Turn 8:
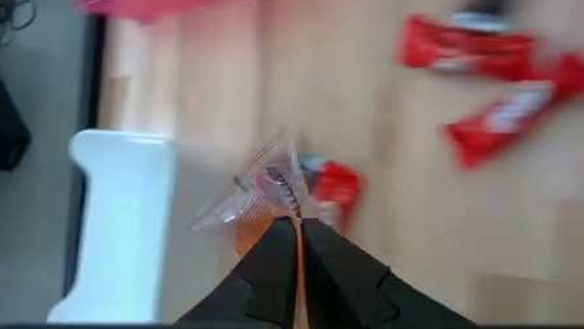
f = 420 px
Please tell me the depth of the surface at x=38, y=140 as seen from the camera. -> 211.4 centimetres
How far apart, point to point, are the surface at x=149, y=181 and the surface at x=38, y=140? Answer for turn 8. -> 206.3 centimetres
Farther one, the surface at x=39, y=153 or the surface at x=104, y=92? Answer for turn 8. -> the surface at x=39, y=153
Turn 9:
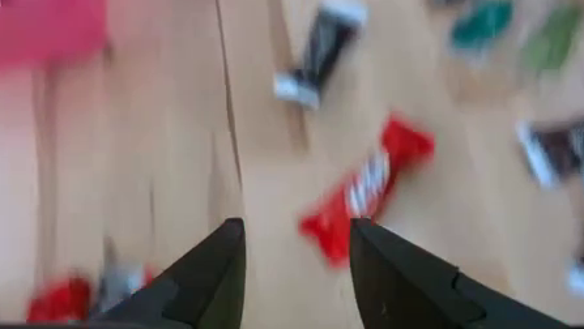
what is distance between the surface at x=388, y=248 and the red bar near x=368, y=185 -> 13.7 centimetres
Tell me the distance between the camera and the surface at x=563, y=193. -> 23.6 centimetres
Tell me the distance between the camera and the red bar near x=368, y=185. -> 22.3 centimetres
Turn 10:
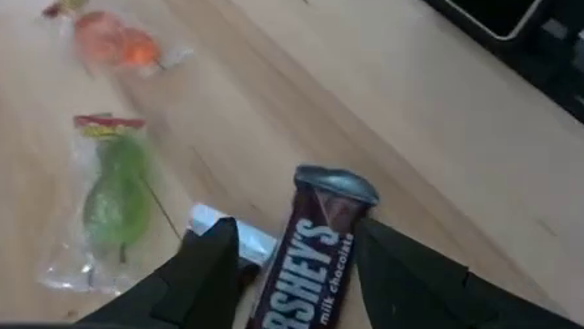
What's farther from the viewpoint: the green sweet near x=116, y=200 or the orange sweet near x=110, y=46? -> the orange sweet
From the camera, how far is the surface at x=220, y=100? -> 18.0 centimetres
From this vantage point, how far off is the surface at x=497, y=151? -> 16.9 centimetres
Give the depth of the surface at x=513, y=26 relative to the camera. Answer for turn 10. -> 16.8 centimetres
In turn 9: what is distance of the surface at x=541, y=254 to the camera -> 22.8 centimetres
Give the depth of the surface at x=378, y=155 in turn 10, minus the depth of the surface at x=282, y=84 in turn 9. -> -8.8 centimetres
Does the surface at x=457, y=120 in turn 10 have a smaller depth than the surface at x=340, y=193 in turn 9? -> yes
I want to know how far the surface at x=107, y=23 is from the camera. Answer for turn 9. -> 29.6 centimetres
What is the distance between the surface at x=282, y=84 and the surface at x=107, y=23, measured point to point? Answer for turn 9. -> 14.4 centimetres
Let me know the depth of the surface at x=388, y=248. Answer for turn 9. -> 8.7 centimetres
